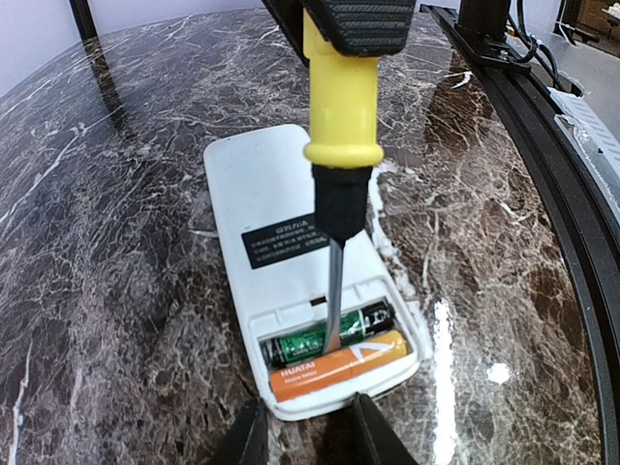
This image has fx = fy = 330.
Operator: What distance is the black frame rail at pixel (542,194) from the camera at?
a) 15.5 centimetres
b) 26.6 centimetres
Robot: a)
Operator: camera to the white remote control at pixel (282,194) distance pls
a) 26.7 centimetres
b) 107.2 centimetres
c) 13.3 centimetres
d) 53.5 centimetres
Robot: c)
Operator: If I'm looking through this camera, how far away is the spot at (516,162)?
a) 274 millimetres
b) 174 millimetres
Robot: b)
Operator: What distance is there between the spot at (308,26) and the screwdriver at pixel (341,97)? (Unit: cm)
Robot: 1.8 centimetres
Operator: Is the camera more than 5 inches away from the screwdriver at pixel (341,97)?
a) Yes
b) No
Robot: b)
